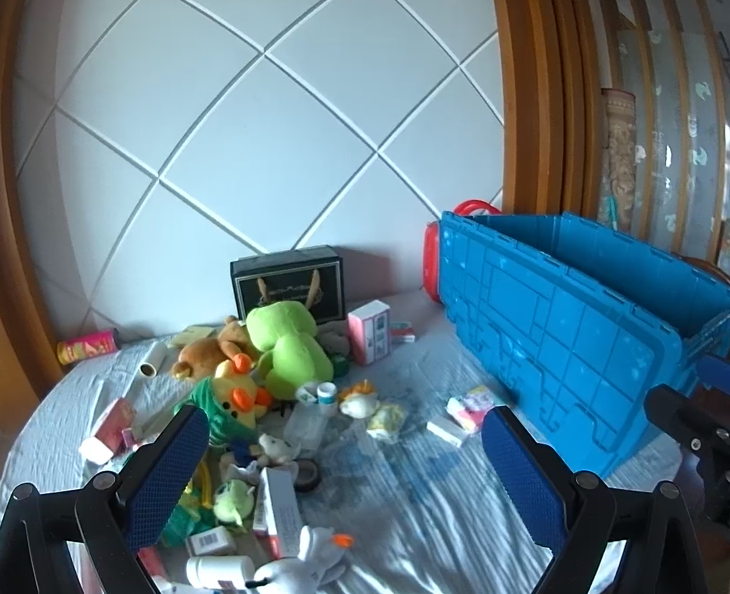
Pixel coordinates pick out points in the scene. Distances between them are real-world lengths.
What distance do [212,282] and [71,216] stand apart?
47.2 cm

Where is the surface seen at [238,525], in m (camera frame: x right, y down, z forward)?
(-0.162, 0.297, 0.343)

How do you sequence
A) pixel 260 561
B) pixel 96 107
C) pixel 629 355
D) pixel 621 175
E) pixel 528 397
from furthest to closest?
pixel 621 175 → pixel 96 107 → pixel 528 397 → pixel 260 561 → pixel 629 355

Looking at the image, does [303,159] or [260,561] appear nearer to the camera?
[260,561]

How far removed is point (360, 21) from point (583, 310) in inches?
36.02

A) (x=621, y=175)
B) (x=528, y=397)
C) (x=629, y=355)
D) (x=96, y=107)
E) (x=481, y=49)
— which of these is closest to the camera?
(x=629, y=355)

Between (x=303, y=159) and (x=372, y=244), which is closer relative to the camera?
(x=303, y=159)

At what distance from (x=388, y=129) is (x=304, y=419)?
0.787 m

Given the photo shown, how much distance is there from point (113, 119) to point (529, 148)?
122.6 cm

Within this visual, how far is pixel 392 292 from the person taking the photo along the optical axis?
108.9cm

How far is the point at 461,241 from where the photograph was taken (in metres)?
0.638

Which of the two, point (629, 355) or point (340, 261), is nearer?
point (629, 355)

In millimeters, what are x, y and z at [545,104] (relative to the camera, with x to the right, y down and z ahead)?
(598, -634, 864)

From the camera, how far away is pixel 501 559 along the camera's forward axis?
0.313m

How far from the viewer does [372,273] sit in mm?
1039

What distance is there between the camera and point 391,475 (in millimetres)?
463

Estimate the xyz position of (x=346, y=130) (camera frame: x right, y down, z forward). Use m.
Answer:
(-0.045, -0.455, 0.845)

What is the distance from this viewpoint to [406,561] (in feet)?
1.063

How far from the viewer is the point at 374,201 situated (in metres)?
0.952

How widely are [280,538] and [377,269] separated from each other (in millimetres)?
818

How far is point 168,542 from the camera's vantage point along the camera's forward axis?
302 millimetres

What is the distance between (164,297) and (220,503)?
0.664 m

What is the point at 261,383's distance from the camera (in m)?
0.620
